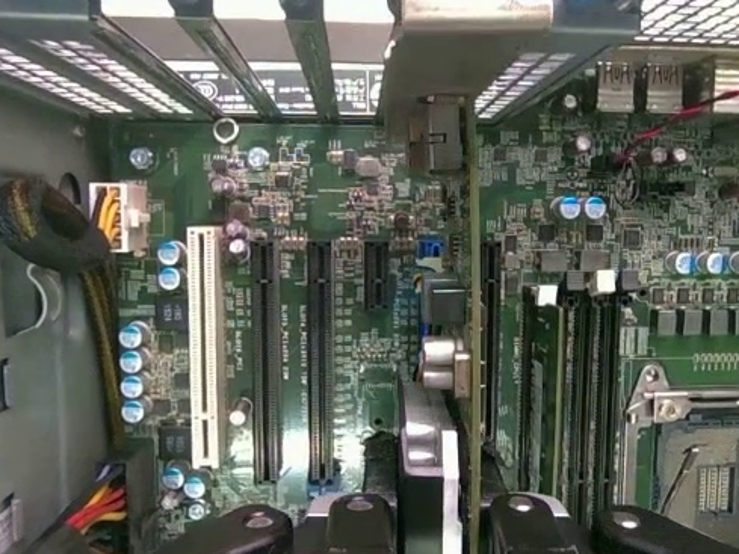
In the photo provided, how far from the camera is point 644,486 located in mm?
230

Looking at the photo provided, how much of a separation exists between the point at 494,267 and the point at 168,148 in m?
0.13

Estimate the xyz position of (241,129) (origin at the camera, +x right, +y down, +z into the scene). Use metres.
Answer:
(-0.046, -0.054, 0.217)

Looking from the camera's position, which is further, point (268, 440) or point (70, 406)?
point (268, 440)

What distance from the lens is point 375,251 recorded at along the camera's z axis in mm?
216

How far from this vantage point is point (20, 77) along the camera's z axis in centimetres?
15.1

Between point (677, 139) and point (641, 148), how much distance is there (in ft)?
0.05

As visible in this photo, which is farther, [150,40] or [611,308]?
[611,308]

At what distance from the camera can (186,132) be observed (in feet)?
0.71

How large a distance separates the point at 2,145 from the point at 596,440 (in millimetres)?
222

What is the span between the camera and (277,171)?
0.22m

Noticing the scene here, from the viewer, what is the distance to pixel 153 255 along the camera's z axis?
219mm

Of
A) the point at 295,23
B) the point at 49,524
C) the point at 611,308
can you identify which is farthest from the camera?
the point at 611,308

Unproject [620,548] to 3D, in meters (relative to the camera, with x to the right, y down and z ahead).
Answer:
(0.041, 0.044, 0.095)

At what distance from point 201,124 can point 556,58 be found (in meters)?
0.14

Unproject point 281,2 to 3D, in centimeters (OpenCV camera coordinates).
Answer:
(-1.6, -5.1, 11.0)

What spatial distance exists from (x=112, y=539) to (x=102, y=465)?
0.99 inches

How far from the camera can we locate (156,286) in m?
0.22

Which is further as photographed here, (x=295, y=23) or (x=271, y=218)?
(x=271, y=218)

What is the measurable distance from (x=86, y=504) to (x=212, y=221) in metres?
0.10

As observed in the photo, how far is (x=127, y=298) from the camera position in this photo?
22.0 centimetres

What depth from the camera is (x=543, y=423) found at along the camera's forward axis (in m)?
0.23

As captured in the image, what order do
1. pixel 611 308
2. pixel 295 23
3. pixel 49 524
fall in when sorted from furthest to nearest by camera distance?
pixel 611 308, pixel 49 524, pixel 295 23
